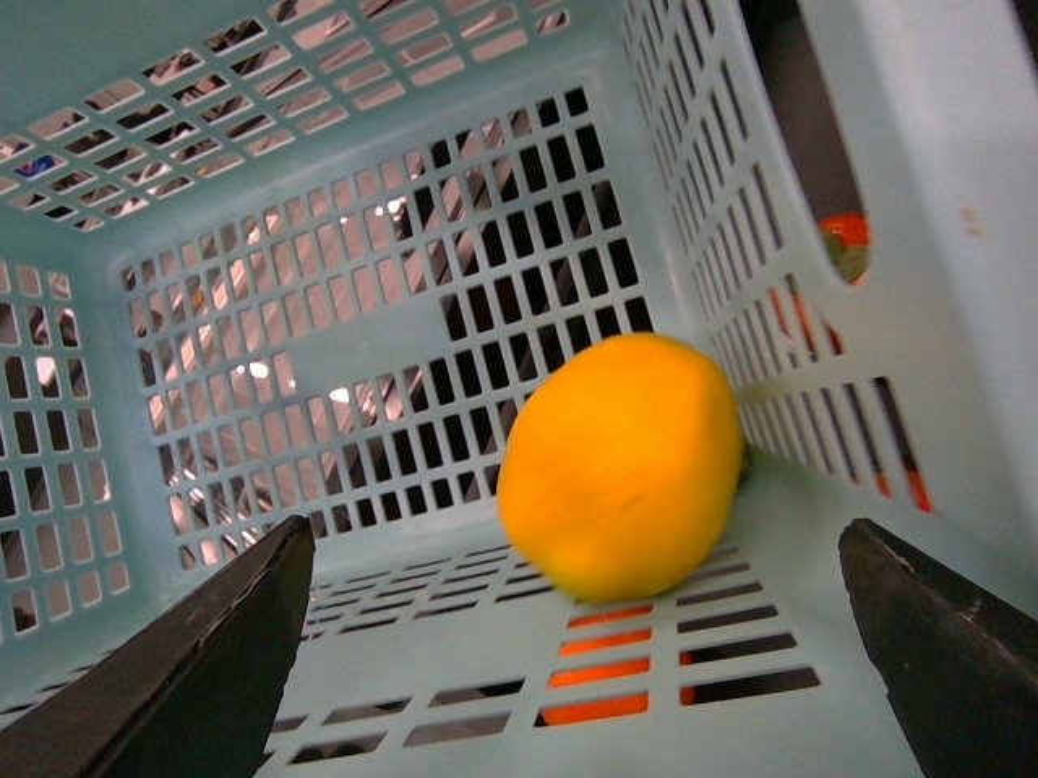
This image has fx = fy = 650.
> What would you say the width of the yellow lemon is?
8.2 cm
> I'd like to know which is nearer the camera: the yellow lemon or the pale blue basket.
the yellow lemon
